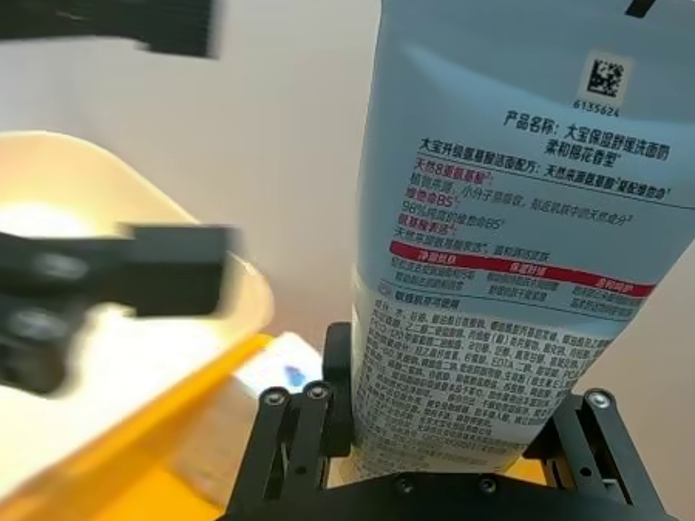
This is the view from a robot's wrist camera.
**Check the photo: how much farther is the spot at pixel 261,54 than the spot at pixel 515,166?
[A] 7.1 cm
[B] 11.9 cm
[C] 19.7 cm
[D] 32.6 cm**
[D]

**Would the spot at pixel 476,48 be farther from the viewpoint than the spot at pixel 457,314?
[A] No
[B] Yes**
[A]

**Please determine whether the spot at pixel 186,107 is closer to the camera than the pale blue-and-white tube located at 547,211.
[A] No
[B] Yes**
[A]

